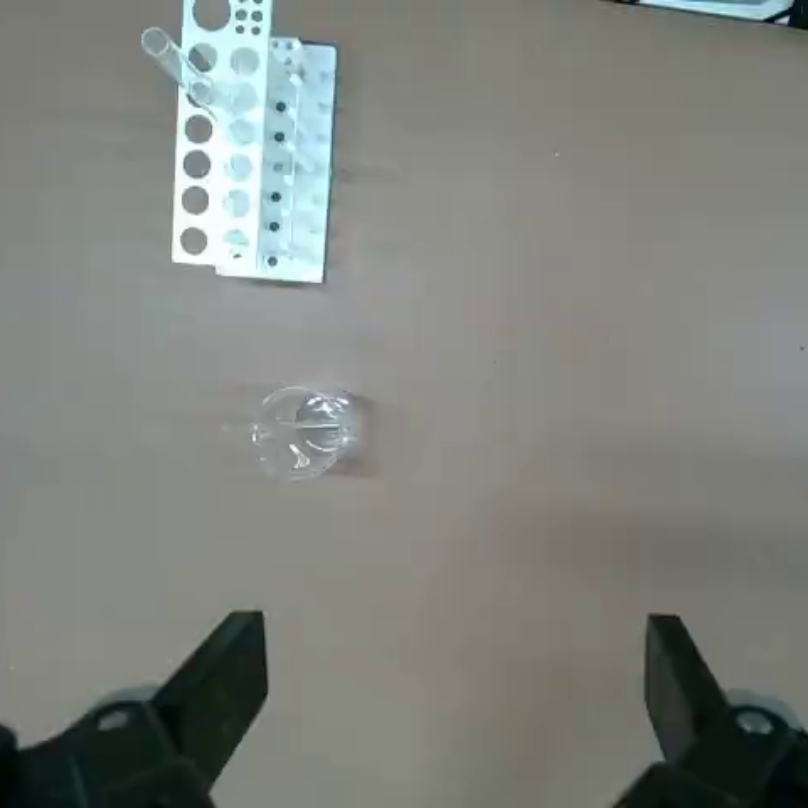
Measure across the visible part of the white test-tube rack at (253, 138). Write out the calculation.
True size ≈ 14.3 cm
Opposite edges: (175, 141), (332, 141)
Apparent size = 332 − 175 = 157 px
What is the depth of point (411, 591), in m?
0.65
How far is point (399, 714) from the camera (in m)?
0.66
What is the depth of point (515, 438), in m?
0.64
